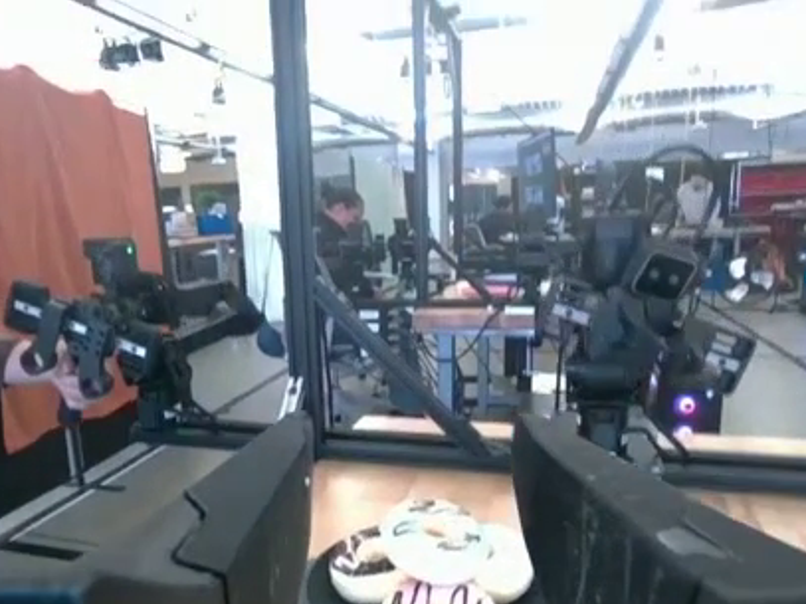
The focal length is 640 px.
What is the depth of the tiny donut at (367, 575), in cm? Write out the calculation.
Actual size ≈ 4.7 cm
Edges: (334, 586), (386, 558)
Size in pixels = sqrt((386 - 334)^2 + (586 - 558)^2) = 59 px
Depth = focal length * actual size / size in pixels = 640 * 4.7 / 59 = 51.0 cm
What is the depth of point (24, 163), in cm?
269.5
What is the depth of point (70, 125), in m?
2.93
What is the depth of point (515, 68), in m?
4.24
